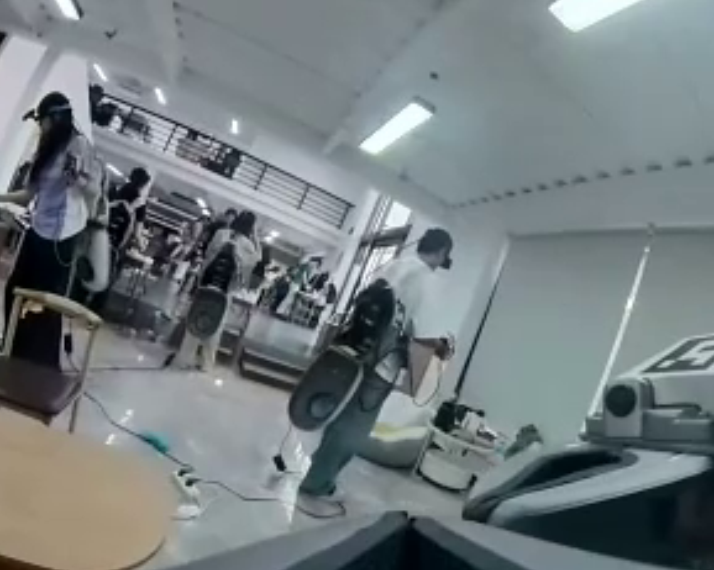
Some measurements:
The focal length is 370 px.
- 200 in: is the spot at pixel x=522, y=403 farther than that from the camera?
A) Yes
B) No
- B
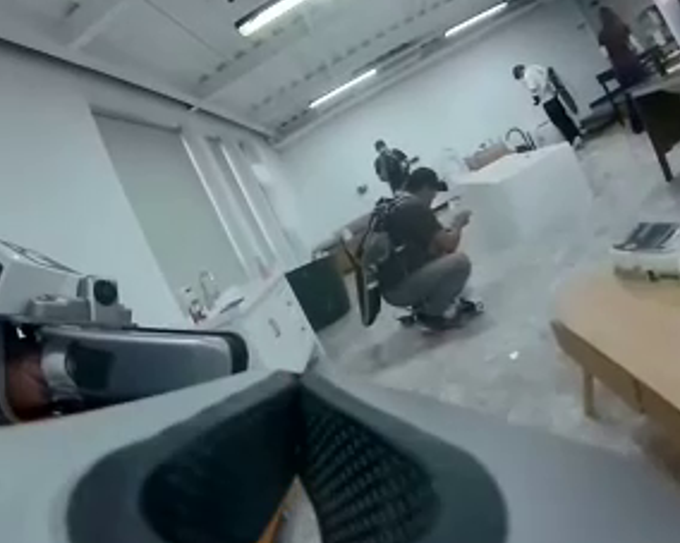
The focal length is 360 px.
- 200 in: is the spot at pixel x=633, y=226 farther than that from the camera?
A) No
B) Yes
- A
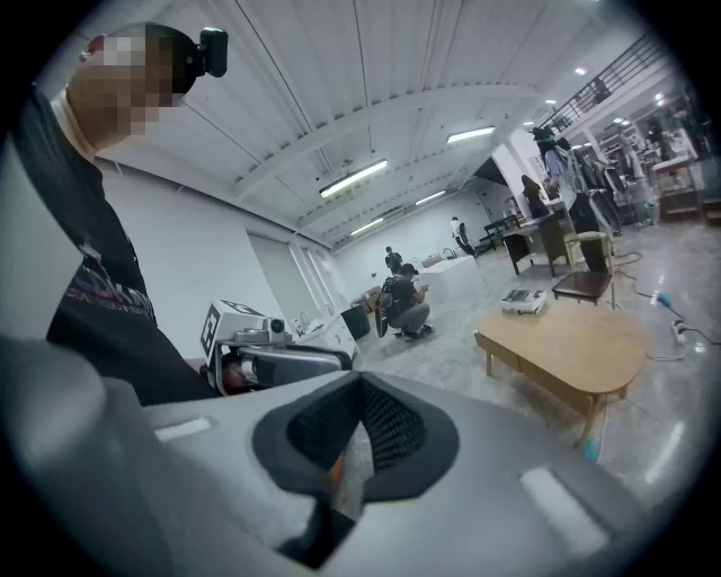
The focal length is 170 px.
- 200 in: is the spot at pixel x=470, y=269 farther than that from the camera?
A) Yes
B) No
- B
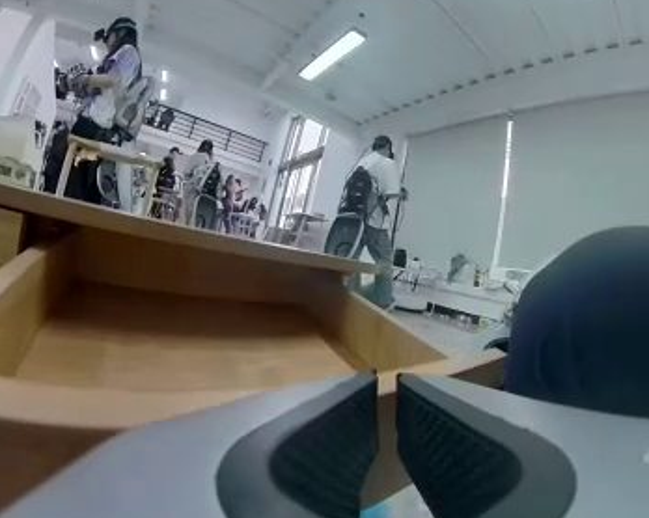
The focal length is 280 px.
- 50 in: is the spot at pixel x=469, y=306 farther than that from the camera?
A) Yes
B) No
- A
